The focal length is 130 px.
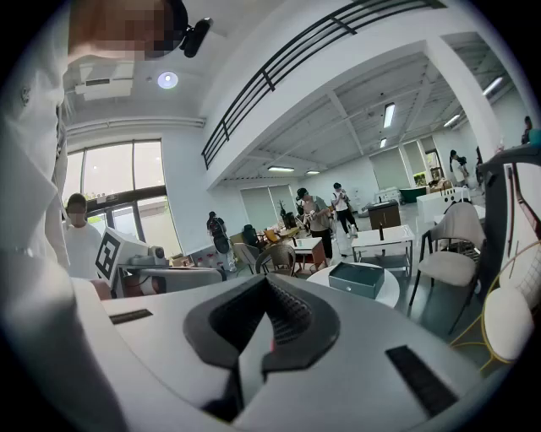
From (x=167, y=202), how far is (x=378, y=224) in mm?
5878

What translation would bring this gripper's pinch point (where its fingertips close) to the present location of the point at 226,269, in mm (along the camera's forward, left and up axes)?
(2929, 1092, -1430)

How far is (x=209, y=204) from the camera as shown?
3766mm

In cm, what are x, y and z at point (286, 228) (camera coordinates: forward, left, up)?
(559.1, -77.4, -70.9)

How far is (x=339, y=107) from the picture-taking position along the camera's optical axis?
1.593m

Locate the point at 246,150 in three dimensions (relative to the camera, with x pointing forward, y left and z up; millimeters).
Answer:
(2233, 418, 1161)

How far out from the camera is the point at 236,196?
14.812ft

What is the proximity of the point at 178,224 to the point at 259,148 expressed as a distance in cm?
293.0

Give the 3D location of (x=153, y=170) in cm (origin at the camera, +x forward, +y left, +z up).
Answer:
(289.5, 340.0, 122.7)

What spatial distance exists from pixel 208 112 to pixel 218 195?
274.1cm

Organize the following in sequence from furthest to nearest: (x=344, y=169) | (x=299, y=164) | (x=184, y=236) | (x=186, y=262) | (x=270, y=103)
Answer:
(x=344, y=169) → (x=299, y=164) → (x=184, y=236) → (x=186, y=262) → (x=270, y=103)

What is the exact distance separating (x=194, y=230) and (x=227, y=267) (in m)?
1.446

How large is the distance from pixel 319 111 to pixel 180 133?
4.124m

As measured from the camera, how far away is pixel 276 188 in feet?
19.890

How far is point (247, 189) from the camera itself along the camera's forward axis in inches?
193.70

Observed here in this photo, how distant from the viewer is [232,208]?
4332mm

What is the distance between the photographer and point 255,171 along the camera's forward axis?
4.398m

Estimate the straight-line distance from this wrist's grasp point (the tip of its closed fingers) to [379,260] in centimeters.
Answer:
194.4

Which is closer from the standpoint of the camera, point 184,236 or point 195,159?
point 184,236

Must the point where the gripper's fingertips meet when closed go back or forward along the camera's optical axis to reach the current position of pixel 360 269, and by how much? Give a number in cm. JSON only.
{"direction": "forward", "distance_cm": 43.1}

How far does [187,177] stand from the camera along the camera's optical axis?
3.383m

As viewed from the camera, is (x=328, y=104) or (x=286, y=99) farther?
(x=328, y=104)

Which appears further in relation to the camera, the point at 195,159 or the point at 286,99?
the point at 195,159

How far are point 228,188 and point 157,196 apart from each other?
89.74 inches

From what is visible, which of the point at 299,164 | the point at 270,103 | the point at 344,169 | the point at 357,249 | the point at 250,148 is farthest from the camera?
the point at 344,169

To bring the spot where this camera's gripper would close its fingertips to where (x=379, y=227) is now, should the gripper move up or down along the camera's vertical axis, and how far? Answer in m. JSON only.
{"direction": "down", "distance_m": 0.111}

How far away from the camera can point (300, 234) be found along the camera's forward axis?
5096mm
